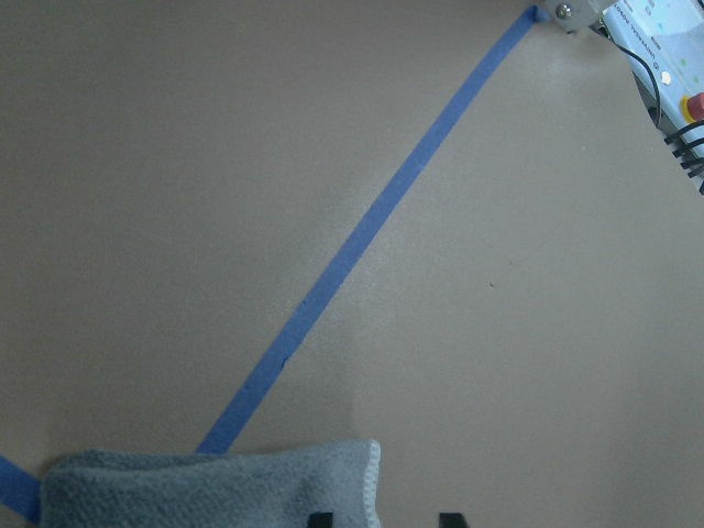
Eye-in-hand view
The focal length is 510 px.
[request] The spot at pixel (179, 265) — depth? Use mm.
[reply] 194 millimetres.
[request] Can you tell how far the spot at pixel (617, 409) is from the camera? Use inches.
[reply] 12 inches.
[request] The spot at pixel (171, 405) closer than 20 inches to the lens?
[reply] Yes.
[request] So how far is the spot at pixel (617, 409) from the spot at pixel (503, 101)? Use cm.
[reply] 20 centimetres.
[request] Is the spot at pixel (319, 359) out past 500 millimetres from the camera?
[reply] No.
